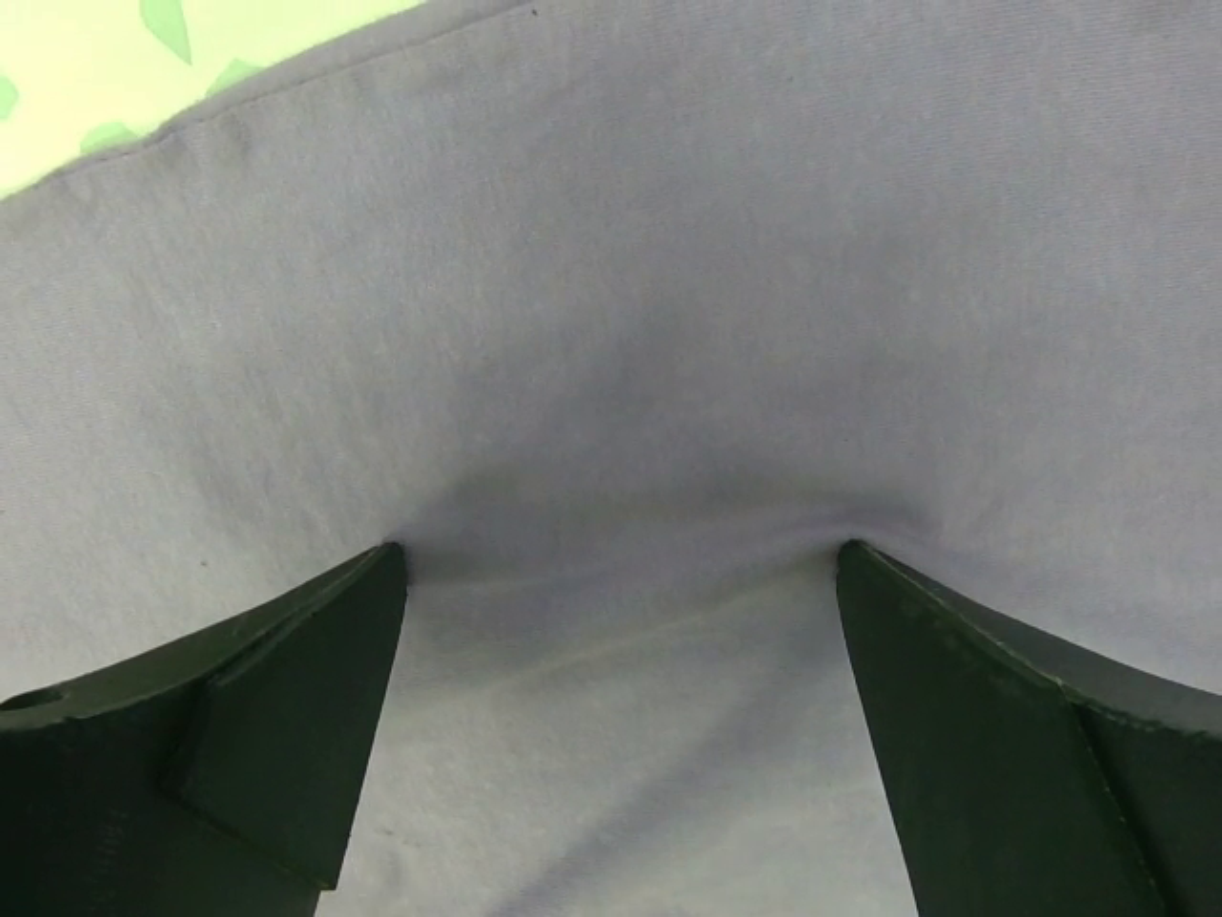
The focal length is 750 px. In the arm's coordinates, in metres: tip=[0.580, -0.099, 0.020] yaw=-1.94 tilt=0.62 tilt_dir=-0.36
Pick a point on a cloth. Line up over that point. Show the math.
Cloth: at (631, 384)
Going straight down, the gripper lands at: (619, 554)
Gap right in the image ≈ 0.002 m
Gap up in the image ≈ 0.035 m
Image right, in the arm's axes = (cos(yaw), sin(yaw)) = (cos(-1.94), sin(-1.94)) = (-0.361, -0.933)
Image up, in the arm's axes = (-sin(yaw), cos(yaw)) = (0.933, -0.361)
Move = gap right × image right + gap up × image up = 0.002 × (-0.361, -0.933) + 0.035 × (0.933, -0.361) = (0.032, -0.015) m
New position = tip + move = (0.580, -0.099) + (0.032, -0.015) = (0.612, -0.114) m
Length of the move = √(0.032² + (-0.015)²) = 0.035 m
Lined up before the move (within 0.02 m)? 0.035 ≥ 0.02, so no
